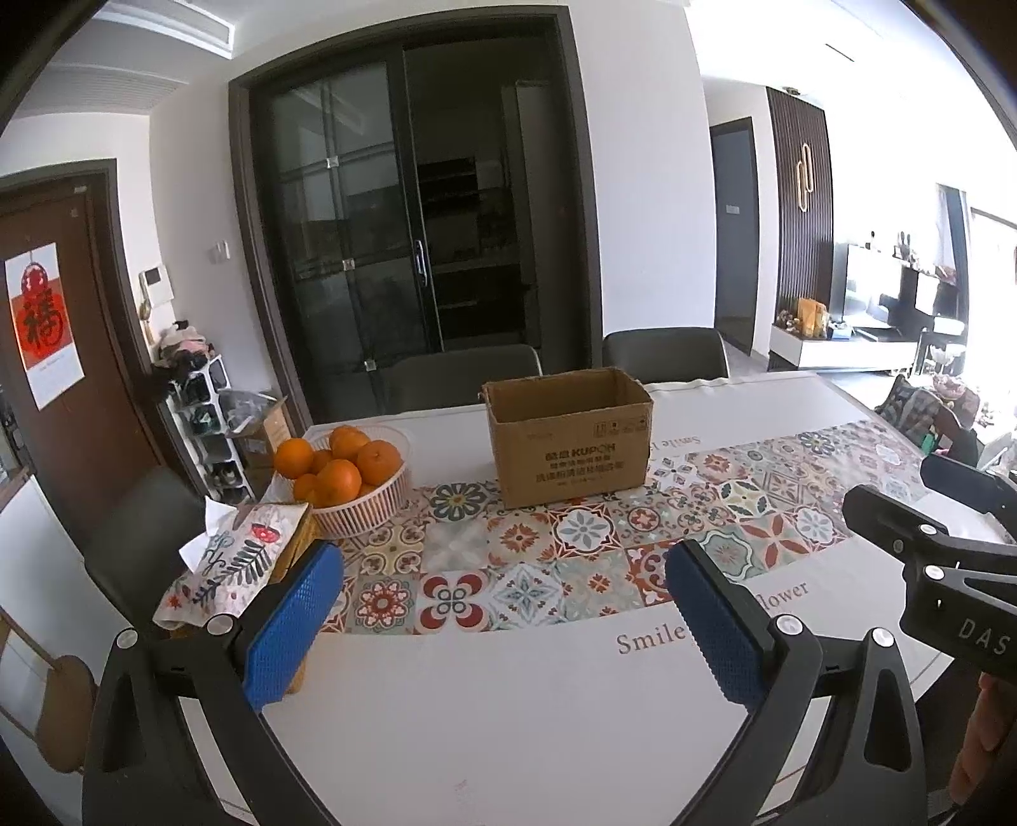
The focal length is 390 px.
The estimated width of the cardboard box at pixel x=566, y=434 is 22.9 centimeters.
